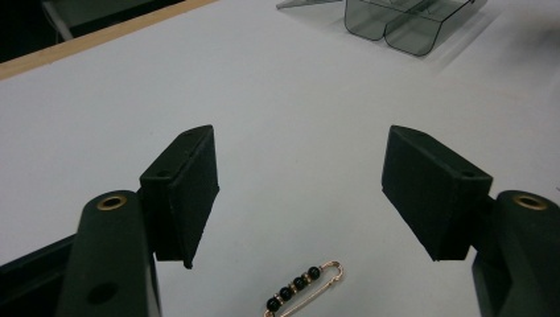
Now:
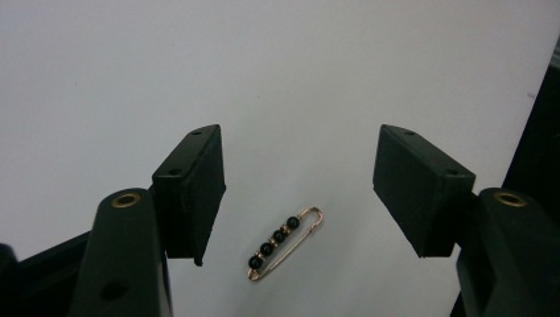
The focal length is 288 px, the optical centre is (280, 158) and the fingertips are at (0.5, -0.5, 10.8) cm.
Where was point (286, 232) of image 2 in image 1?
[306, 280]
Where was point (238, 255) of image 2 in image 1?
[257, 297]
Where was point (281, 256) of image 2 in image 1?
[300, 303]
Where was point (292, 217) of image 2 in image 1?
[313, 267]
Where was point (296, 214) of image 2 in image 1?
[317, 265]
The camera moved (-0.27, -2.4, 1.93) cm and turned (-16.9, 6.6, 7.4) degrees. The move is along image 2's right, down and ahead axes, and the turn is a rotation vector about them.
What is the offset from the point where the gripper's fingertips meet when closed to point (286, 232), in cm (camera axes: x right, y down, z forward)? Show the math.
In image 1: (306, 280)
Lens distortion: small
Corrected for the turn = (306, 280) rotated by (16.9, -6.6, -7.4) degrees = (281, 186)
Parallax in y = 186 - 232 = -46 px
Pixels from centre = 186 - 158 = 28 px
Depth = (focal length * move down - pixels from centre * move ahead) / parallax = (288 * (-2.4) - 28 * 1.93) / (-46) = (-691.2 - 54.04) / (-46) = -745.24 / (-46) = 16.2 cm
Right of the camera = (x - centre x) * depth / focal length = (286 - 280) * 16.2 / 288 = 0.3 cm
Down from the camera = (y - centre y) * depth / focal length = (232 - 158) * 16.2 / 288 = 4.2 cm
Offset = (right, down, depth) - fingertips = (0.3, 4.2, 16.2) - (0.5, -0.5, 10.8) = (-0.2, 4.7, 5.4) cm
If I closed now, would that point be between the fingertips? no
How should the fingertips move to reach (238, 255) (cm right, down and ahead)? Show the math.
In image 1: (257, 297)
Lens distortion: small
Corrected for the turn = (257, 297) rotated by (16.9, -6.6, -7.4) degrees = (238, 208)
Parallax in y = 208 - 255 = -47 px
Pixels from centre = 208 - 158 = 50 px
Depth = (focal length * move down - pixels from centre * move ahead) / parallax = (288 * (-2.4) - 50 * 1.93) / (-47) = (-691.2 - 96.5) / (-47) = -787.7 / (-47) = 16.8 cm
Right of the camera = (x - centre x) * depth / focal length = (238 - 280) * 16.8 / 288 = -2.5 cm
Down from the camera = (y - centre y) * depth / focal length = (255 - 158) * 16.8 / 288 = 5.7 cm
Offset = (right, down, depth) - fingertips = (-2.5, 5.7, 16.8) - (0.5, -0.5, 10.8) = (-3.0, 6.2, 6.0) cm
If I closed now, would that point be between the fingertips? no
